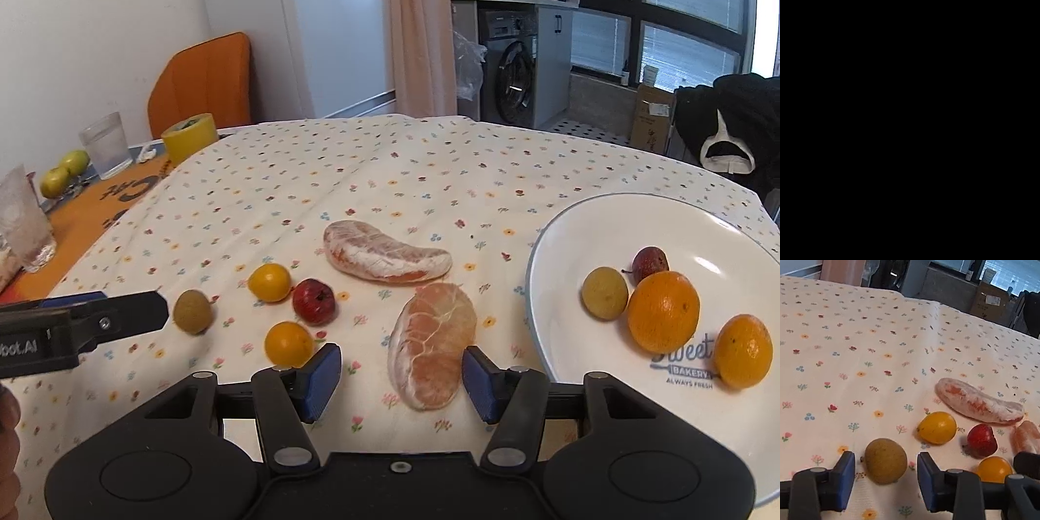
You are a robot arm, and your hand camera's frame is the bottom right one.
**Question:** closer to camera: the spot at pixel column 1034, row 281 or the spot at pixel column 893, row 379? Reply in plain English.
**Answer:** The spot at pixel column 893, row 379 is closer.

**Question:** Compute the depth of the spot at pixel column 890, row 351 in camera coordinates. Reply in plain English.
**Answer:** Estimated at 29.4 centimetres.

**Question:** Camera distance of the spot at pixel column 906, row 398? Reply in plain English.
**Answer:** The depth is 23.2 centimetres.

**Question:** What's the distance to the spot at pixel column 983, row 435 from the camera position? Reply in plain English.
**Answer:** The depth is 19.9 centimetres.

